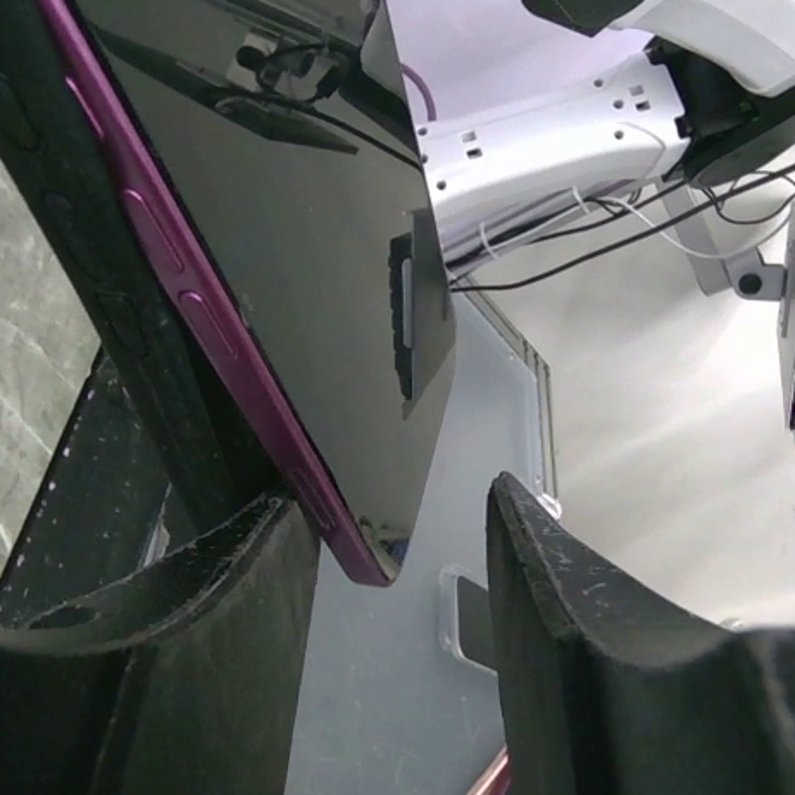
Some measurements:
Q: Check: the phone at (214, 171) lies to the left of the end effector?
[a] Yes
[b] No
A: a
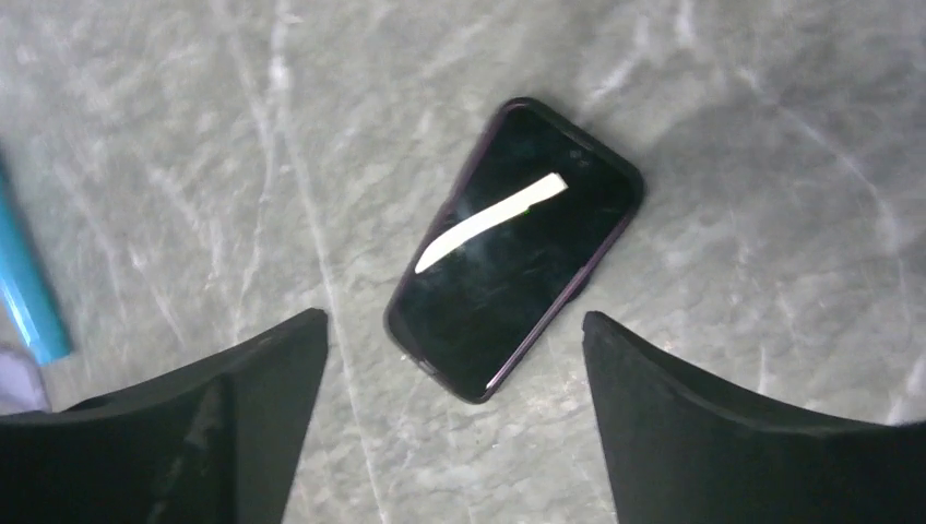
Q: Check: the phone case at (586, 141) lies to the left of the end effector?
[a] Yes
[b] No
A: b
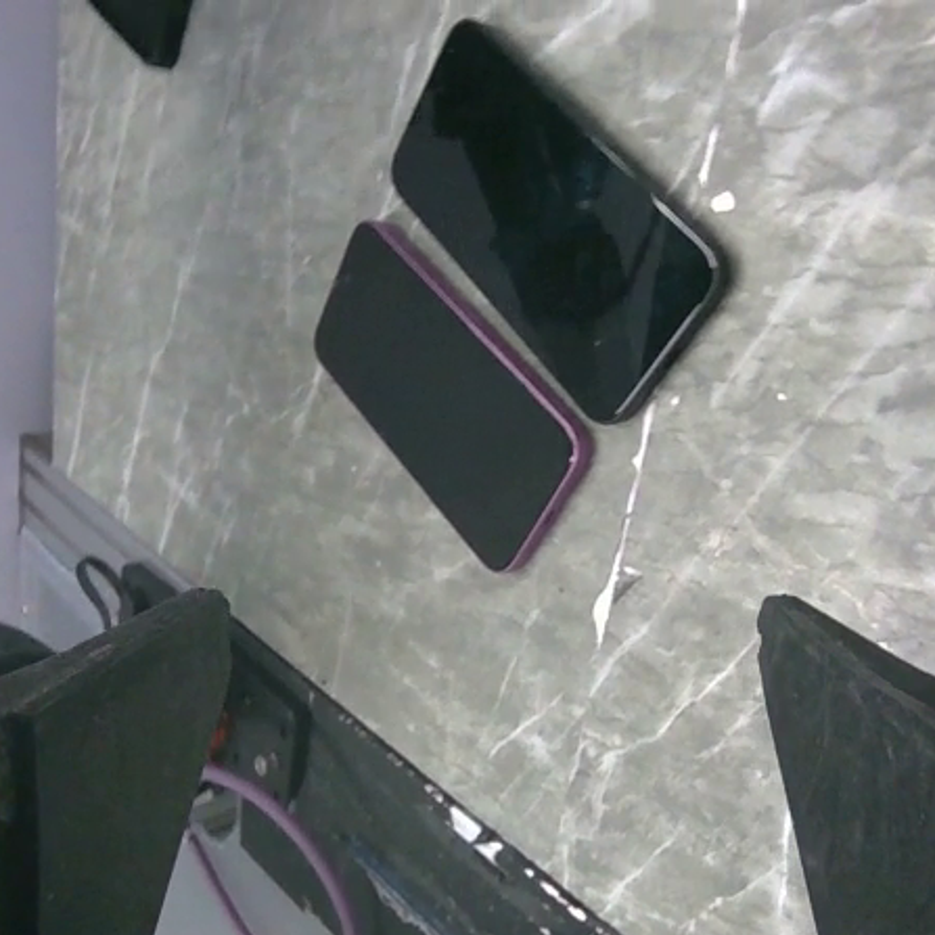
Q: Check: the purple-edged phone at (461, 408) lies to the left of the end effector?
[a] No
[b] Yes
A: b
